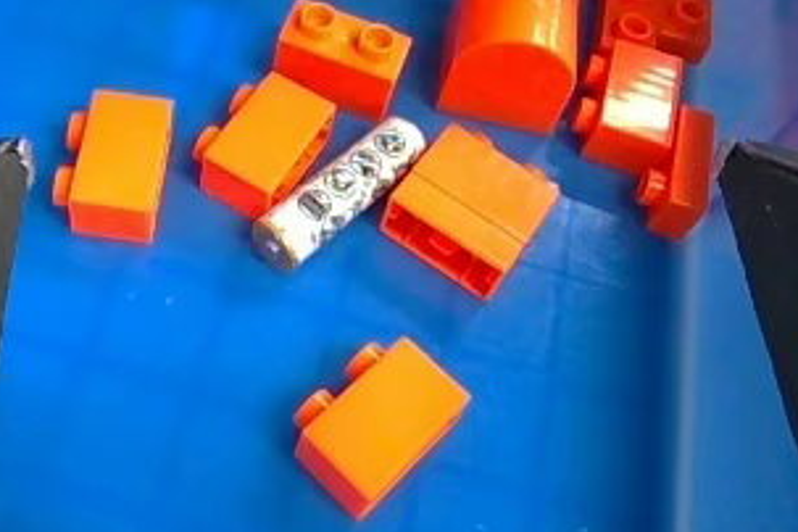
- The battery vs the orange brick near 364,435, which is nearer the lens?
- the orange brick
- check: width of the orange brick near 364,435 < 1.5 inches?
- yes
